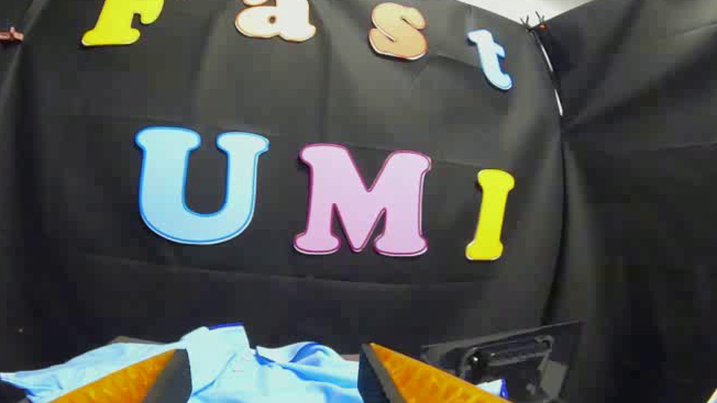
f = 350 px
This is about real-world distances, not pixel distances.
<question>How far is the point at column 198, row 261 away from the point at column 309, row 93? Answer in a sentence.</question>
<answer>The distance from the point at column 198, row 261 to the point at column 309, row 93 is 23.0 inches.</answer>
<question>Let me know the depth of the point at column 3, row 101. Answer in a sentence.</question>
<answer>The estimated depth of the point at column 3, row 101 from the camera is 21.7 inches.</answer>
<question>The point at column 253, row 56 and the point at column 487, row 193: which one is nearer to the camera? Answer in a sentence.</question>
<answer>Measured from the camera, the closer of the point at column 253, row 56 and the point at column 487, row 193 is the point at column 253, row 56.</answer>
<question>whether the point at column 309, row 93 is farther from the viewer than the point at column 198, row 261</question>
<answer>yes</answer>
<question>Which is closer: the point at column 221, row 101, the point at column 439, row 197? Answer in a sentence.</question>
<answer>Between the point at column 439, row 197 and the point at column 221, row 101, the nearer to the camera turns out to be the point at column 221, row 101.</answer>
<question>Measure the straight-line distance from the point at column 439, row 197 to the point at column 487, row 193. Answer in a sentence.</question>
<answer>The point at column 487, row 193 lies at a distance from the point at column 439, row 197 of about 7.6 inches.</answer>
